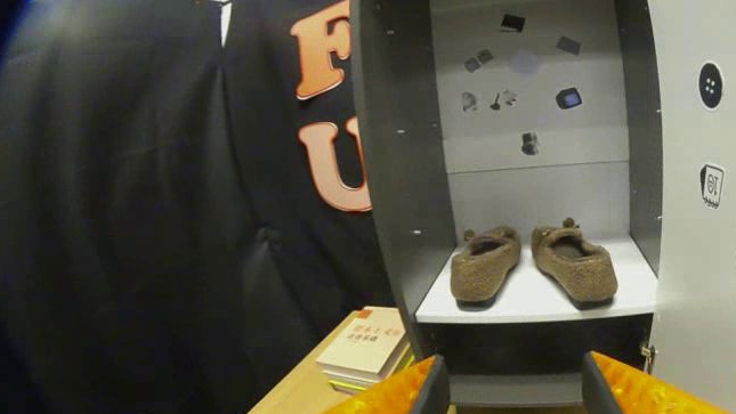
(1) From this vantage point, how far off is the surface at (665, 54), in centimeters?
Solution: The camera is 26 cm from the surface at (665, 54).
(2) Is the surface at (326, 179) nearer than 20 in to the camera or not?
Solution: No
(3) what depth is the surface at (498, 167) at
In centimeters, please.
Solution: 67 cm or so.
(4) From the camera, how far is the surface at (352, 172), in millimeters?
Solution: Around 1066 mm.
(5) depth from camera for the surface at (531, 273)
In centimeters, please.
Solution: I'd say 54 cm.
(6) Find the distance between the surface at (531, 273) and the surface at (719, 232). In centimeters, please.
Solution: Approximately 35 cm.
